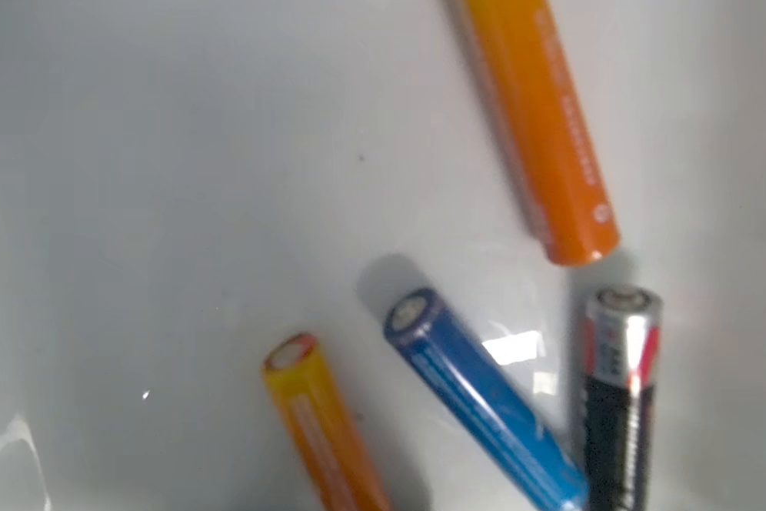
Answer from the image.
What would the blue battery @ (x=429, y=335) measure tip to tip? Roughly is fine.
4 cm
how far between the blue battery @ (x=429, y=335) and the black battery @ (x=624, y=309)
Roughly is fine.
3 cm
